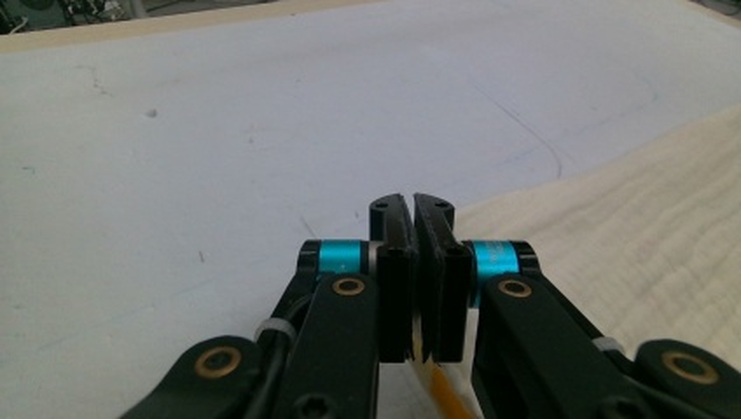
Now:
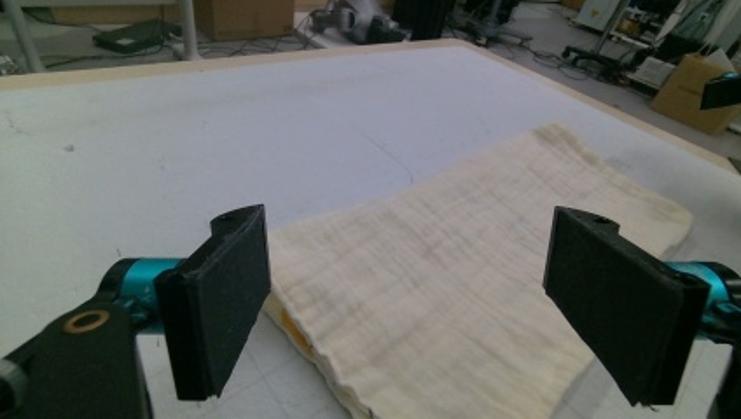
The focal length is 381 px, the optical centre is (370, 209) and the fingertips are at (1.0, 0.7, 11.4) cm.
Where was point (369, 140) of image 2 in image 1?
[498, 106]
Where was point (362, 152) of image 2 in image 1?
[490, 123]
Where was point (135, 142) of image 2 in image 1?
[221, 106]
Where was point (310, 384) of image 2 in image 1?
out of view
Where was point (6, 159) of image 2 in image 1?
[89, 127]
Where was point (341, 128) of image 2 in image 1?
[461, 88]
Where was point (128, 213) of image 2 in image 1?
[213, 202]
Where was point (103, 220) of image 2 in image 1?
[186, 211]
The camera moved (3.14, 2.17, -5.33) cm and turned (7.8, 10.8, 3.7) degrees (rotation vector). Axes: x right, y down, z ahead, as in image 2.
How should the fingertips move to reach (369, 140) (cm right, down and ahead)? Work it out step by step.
Same point in image 1: (498, 106)
Lens distortion: small
With the camera's turn undone = (498, 106) rotated by (-7.8, -10.8, -3.7) degrees = (415, 158)
Parallax in x = 415 - 369 = 46 px
Pixels from centre = 415 - 370 = 45 px
Depth = (focal length * move right - pixels from centre * move ahead) / parallax = (381 * 3.14 - 45 * (-5.33)) / 46 = (1196.34 - (-239.85)) / 46 = 1436.19 / 46 = 31.2 cm
Right of the camera = (x - centre x) * depth / focal length = (369 - 370) * 31.2 / 381 = -0.1 cm
Down from the camera = (y - centre y) * depth / focal length = (140 - 209) * 31.2 / 381 = -5.7 cm
From the fingertips = (right, down, depth) - fingertips = (-0.1, -5.7, 31.2) - (1.0, 0.7, 11.4) = (-1.1, -6.4, 19.8) cm
Between the fingers? no
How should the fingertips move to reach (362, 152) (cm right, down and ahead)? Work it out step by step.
Same point in image 1: (490, 123)
Lens distortion: small
With the camera's turn undone = (490, 123) rotated by (-7.8, -10.8, -3.7) degrees = (409, 174)
Parallax in x = 409 - 362 = 47 px
Pixels from centre = 409 - 370 = 39 px
Depth = (focal length * move right - pixels from centre * move ahead) / parallax = (381 * 3.14 - 39 * (-5.33)) / 47 = (1196.34 - (-207.87)) / 47 = 1404.21 / 47 = 29.9 cm
Right of the camera = (x - centre x) * depth / focal length = (362 - 370) * 29.9 / 381 = -0.6 cm
Down from the camera = (y - centre y) * depth / focal length = (152 - 209) * 29.9 / 381 = -4.5 cm
From the fingertips = (right, down, depth) - fingertips = (-0.6, -4.5, 29.9) - (1.0, 0.7, 11.4) = (-1.6, -5.2, 18.5) cm
Between the fingers? no
